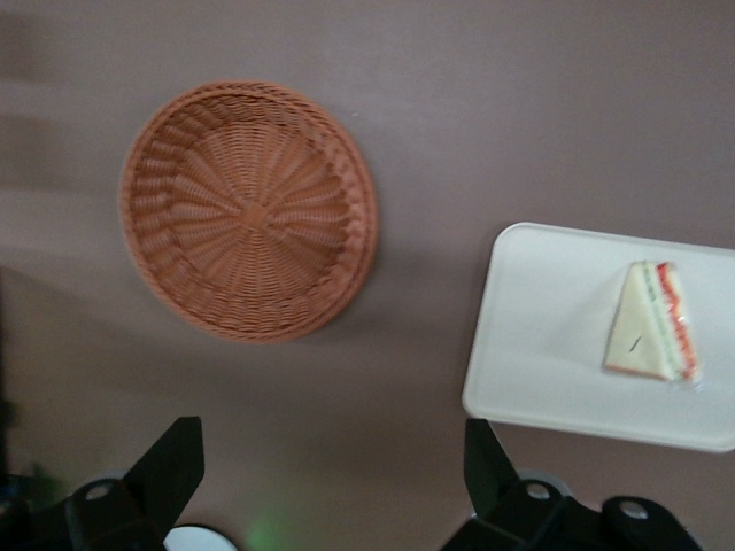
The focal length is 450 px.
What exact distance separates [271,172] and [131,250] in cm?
18.7

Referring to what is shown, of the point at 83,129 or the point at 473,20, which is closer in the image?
the point at 473,20

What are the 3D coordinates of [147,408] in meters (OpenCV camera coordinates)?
(-0.318, 0.180, 0.631)

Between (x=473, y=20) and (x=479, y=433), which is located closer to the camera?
(x=479, y=433)

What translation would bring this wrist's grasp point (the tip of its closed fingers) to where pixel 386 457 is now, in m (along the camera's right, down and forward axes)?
(0.034, 0.196, 0.464)

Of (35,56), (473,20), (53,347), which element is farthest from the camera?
(53,347)

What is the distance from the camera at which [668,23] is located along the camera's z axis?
47.4cm

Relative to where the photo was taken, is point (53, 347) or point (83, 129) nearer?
point (83, 129)

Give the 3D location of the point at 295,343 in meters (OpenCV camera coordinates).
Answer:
(-0.099, 0.083, 0.592)

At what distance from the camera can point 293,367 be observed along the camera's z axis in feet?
1.97

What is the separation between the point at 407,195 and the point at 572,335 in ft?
0.90

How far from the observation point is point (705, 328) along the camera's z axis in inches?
21.74

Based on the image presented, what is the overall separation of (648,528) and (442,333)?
19.21 inches

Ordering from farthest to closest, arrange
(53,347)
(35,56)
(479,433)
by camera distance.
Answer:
(53,347), (35,56), (479,433)

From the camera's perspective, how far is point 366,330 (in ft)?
1.91

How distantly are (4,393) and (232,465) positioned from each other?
343mm

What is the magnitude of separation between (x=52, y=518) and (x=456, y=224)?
0.49 metres

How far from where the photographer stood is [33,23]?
50.9 cm

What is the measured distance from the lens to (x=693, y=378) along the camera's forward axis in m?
0.52

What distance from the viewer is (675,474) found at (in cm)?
60.9

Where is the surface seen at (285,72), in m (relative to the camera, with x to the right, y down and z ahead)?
(-0.098, -0.239, 0.507)

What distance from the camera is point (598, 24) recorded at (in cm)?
47.8

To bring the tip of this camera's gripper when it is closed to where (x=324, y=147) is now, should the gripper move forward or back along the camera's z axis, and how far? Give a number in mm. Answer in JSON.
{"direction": "forward", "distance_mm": 330}

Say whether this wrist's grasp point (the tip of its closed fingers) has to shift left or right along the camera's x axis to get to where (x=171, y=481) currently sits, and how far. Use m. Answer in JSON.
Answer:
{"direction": "left", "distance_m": 0.044}

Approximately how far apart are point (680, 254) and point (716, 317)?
0.317 feet

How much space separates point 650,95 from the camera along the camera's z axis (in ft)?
1.61

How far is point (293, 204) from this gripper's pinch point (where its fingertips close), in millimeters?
404
